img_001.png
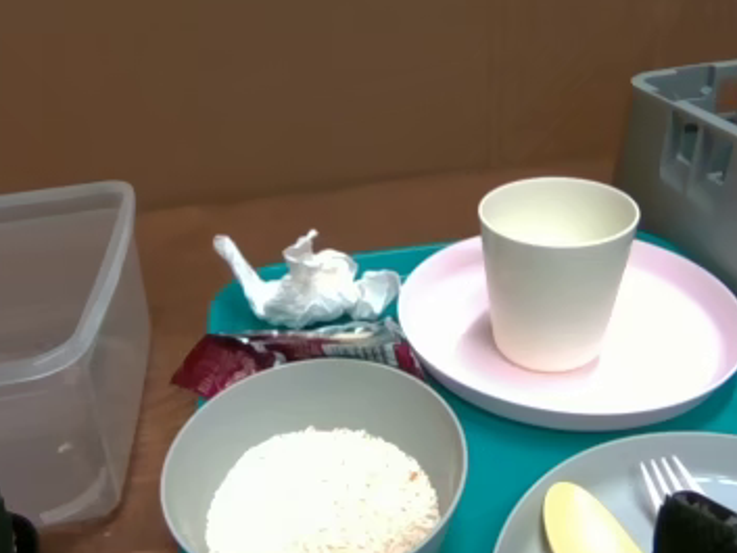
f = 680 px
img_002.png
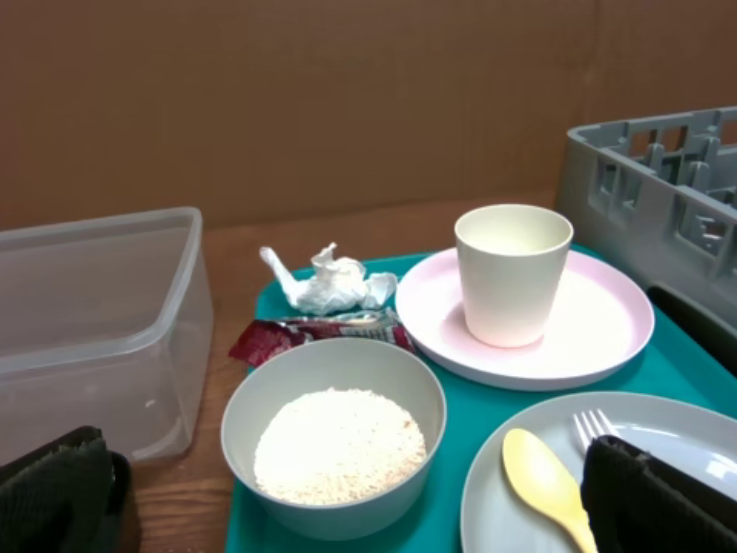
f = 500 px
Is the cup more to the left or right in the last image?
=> right
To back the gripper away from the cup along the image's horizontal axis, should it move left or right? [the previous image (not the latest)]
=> left
